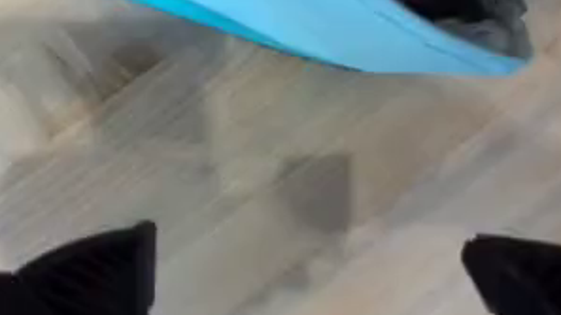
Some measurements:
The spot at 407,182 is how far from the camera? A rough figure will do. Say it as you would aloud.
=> forty-two centimetres
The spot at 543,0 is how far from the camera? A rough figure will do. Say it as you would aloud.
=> forty-four centimetres
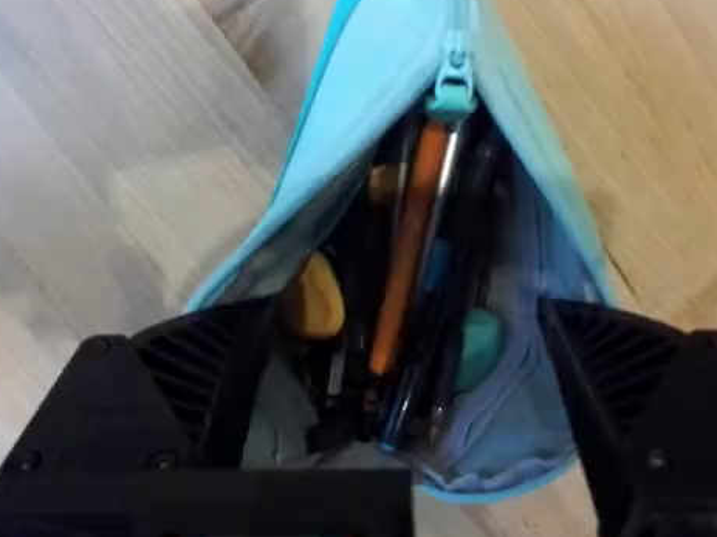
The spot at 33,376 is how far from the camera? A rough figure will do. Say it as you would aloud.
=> twenty-eight centimetres
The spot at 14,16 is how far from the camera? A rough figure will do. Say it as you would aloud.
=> twenty-seven centimetres
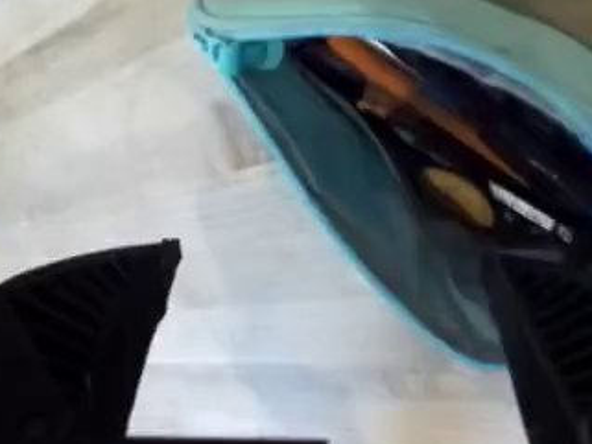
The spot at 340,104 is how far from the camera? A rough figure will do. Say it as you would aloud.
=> thirty centimetres
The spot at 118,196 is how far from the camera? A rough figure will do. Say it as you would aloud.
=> fifty-three centimetres
